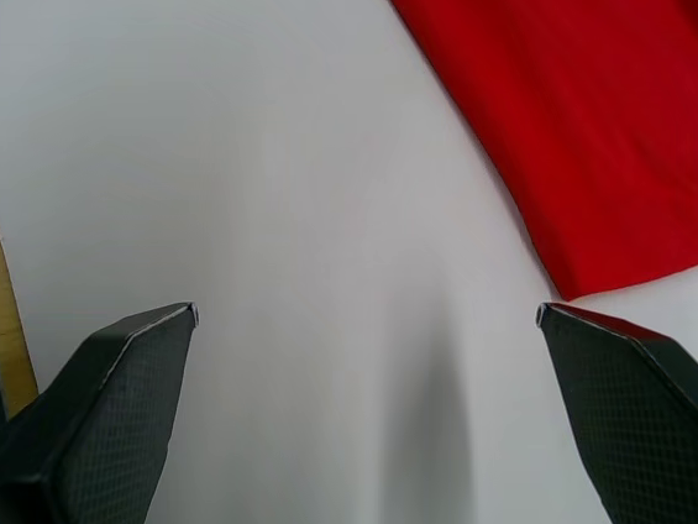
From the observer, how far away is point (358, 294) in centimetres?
12.9

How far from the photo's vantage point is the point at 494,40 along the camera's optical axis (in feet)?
0.603

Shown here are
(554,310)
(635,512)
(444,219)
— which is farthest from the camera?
(444,219)

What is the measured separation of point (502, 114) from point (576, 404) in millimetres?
113

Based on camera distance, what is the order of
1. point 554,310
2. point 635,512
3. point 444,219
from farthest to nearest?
point 444,219
point 554,310
point 635,512

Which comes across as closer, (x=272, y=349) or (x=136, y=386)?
(x=136, y=386)

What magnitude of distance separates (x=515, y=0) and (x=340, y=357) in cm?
16.6

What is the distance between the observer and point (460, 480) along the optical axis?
115 millimetres

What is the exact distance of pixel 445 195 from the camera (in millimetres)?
150

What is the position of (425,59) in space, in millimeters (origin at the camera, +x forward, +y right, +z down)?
(176, 28, -73)

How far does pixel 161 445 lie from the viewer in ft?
0.262

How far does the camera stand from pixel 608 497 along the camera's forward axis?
2.98 inches

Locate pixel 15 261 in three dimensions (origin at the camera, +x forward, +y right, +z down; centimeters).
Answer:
(11.3, -7.9, 0.0)

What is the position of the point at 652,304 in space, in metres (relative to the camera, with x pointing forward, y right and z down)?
(0.147, 0.093, 0.013)

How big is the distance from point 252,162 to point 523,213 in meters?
0.086

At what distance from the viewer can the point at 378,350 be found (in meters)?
0.124

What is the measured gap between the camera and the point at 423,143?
0.511ft

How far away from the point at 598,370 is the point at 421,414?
0.052 metres

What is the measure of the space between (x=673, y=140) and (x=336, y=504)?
0.594 ft

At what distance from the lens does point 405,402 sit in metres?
0.120

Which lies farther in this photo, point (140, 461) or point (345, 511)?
point (345, 511)

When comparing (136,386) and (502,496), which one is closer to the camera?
(136,386)

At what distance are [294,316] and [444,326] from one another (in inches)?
1.59
